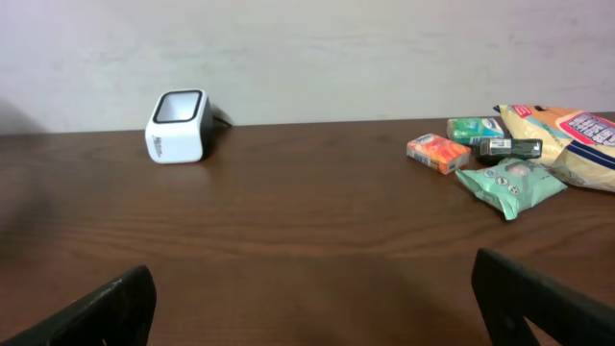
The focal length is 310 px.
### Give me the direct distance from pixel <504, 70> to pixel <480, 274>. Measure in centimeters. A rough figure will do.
58 cm

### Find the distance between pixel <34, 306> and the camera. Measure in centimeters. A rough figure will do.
29 cm

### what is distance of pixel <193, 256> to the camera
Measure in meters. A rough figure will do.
0.33 m

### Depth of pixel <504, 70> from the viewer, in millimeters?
538 mm

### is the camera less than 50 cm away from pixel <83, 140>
no

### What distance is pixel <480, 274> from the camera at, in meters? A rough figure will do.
0.09 m

